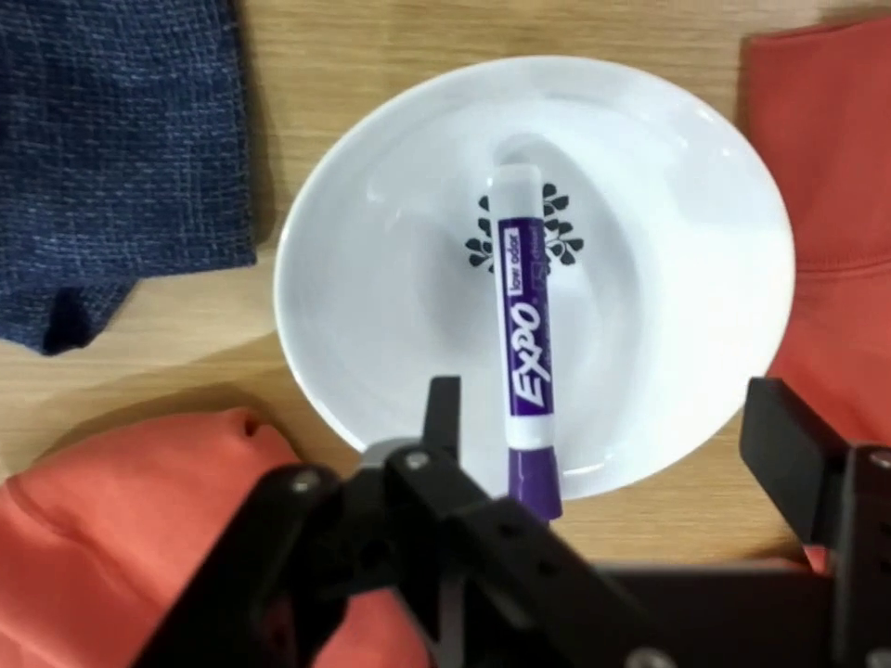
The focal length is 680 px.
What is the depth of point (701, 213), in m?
0.20
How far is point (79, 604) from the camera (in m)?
0.29
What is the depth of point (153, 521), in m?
0.28
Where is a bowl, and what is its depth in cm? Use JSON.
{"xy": [703, 250], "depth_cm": 21.2}
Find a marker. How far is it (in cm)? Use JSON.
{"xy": [526, 316], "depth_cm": 22.0}
